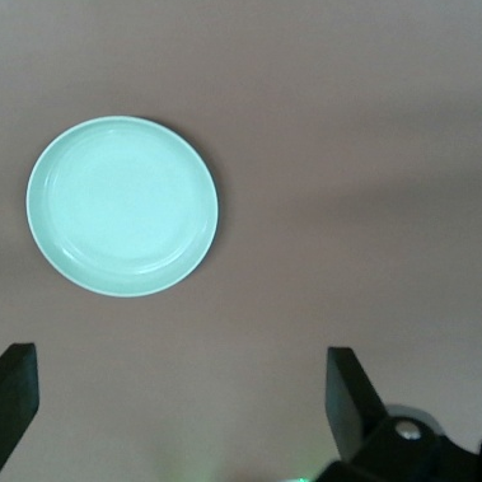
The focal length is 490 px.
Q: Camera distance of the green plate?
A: Around 53.5 cm
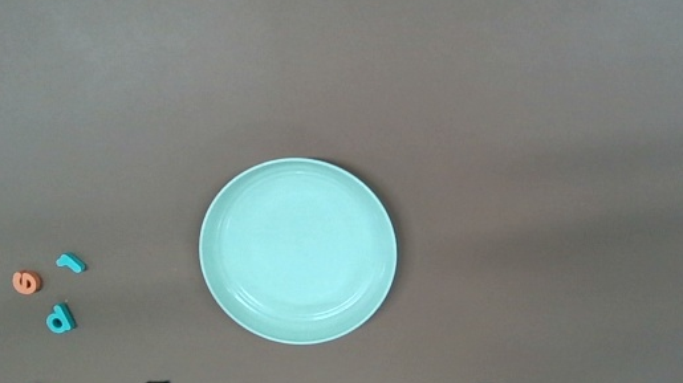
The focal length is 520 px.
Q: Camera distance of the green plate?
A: Around 53.9 cm
